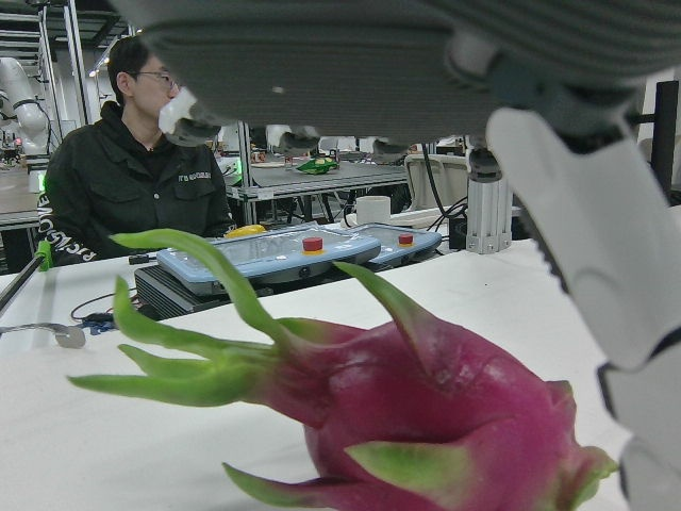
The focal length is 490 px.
<question>How far apart are the dragon fruit at (x=426, y=416) and the seated person at (x=128, y=160) in real space, point to point? Use a full sentence.</question>
<answer>A straight line from the dragon fruit at (x=426, y=416) to the seated person at (x=128, y=160) would be 138.9 cm long.</answer>
<question>How far off is the dragon fruit at (x=426, y=416) from whoever took this picture? Use a full sentence.</question>
<answer>The dragon fruit at (x=426, y=416) sits 19.4 cm from the camera.</answer>
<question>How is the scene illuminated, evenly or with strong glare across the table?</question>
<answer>The scene is lit fairly evenly, without strong glare across the table.</answer>
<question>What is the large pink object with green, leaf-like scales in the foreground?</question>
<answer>The object is a dragon fruit.</answer>
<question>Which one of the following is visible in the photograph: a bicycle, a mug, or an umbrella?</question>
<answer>Mug</answer>
<question>18 cm: is the spot at pixel (x=354, y=15) farther than that from the camera? True or false?</question>
<answer>false</answer>
<question>What's the camera depth reading for the seated person at (x=128, y=160)? Use a full sentence.</question>
<answer>From where the picture was taken, the seated person at (x=128, y=160) is about 138.5 cm away.</answer>
